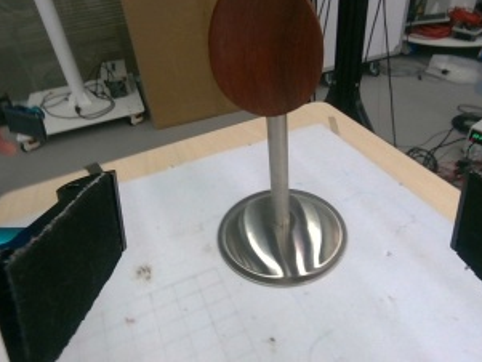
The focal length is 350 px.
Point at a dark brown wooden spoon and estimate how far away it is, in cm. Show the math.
Location: (265, 28)
Edge pixels: (210, 47), (322, 47)
Size in pixels = 322 - 210 = 112 px
Real size ≈ 6.9 cm
Distance from the camera = focal length · real size / size in pixels = 350 · 6.9 / 112 = 21.6 cm
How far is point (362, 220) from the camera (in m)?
0.414
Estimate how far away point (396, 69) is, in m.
2.390
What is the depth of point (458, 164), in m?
1.495
